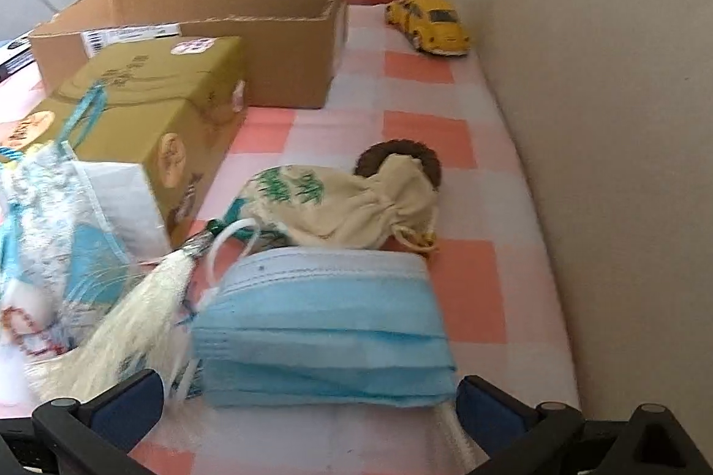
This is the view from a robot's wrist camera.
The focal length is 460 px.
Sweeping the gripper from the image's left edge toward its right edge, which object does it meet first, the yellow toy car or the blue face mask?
The blue face mask
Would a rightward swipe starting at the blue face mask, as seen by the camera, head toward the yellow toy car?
Yes
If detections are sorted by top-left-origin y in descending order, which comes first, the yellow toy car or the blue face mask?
The blue face mask
